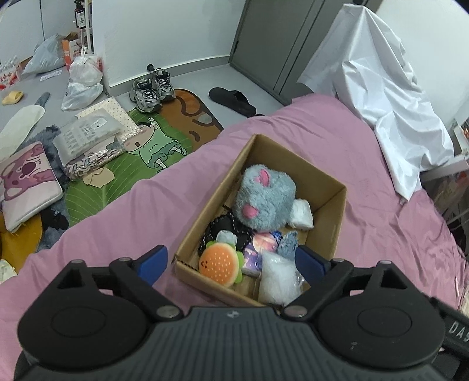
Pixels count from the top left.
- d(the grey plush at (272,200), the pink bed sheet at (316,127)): 313 millimeters
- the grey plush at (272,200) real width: 73 millimeters
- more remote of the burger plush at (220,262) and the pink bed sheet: the pink bed sheet
